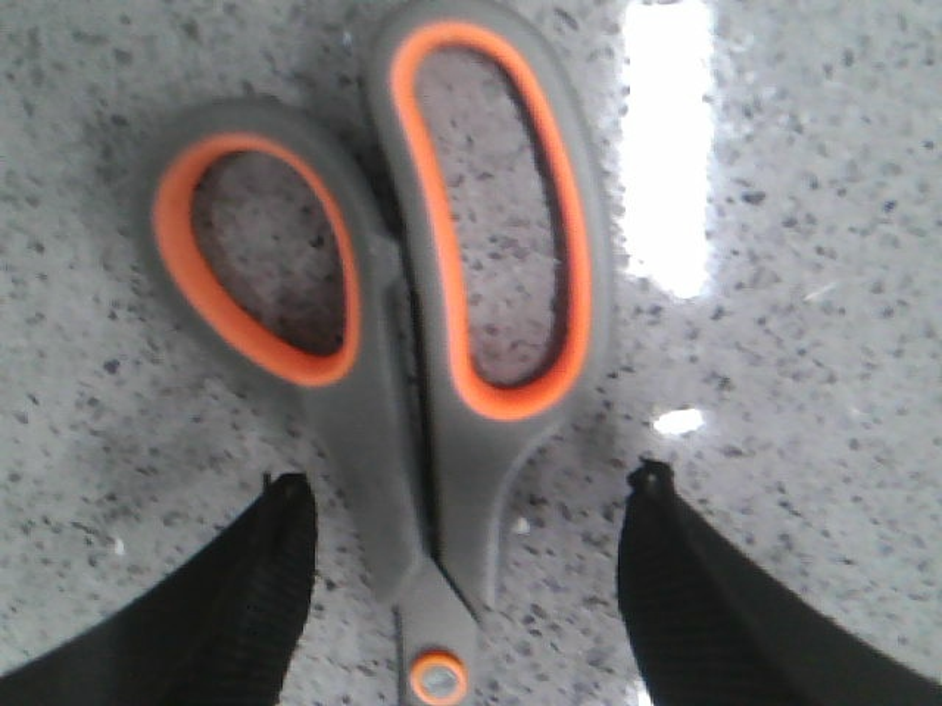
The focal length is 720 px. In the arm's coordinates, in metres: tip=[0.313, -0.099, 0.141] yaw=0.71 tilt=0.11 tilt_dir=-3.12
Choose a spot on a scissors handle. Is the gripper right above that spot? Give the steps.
Scissors handle: at (486, 427)
Spot straight below the gripper: (475, 481)
Offset right in the image ≈ 0.001 m
Offset up in the image ≈ 0.011 m
Image right, in the arm's axes = (cos(yaw), sin(yaw)) = (cos(0.71), sin(0.71)) = (0.758, 0.652)
Image up, in the arm's axes = (-sin(yaw), cos(yaw)) = (-0.652, 0.758)
Move = offset right * image right + offset up * image up = 0.001 * (0.758, 0.652) + 0.011 * (-0.652, 0.758) = (-0.006, 0.009) m
New position = tip + move = (0.313, -0.099) + (-0.006, 0.009) = (0.307, -0.090) m
Length of the move = sqrt((-0.006)^2 + 0.009^2) = 0.011 m
Lined up (within 0.02 m)? 0.011 < 0.02, so yes
